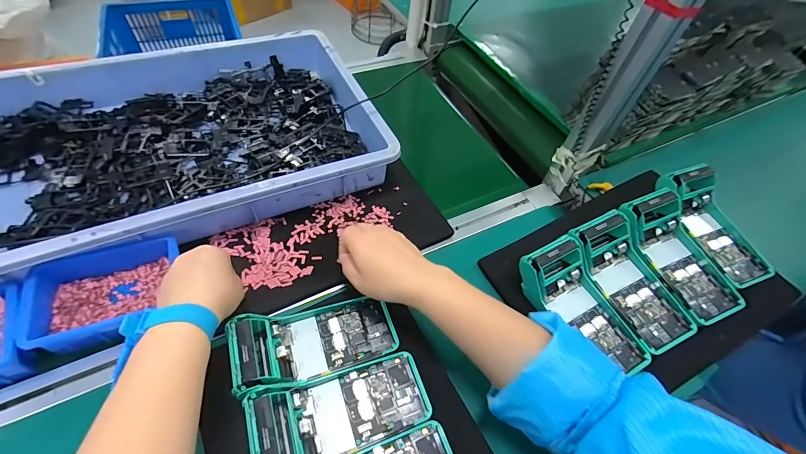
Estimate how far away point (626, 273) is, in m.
0.446
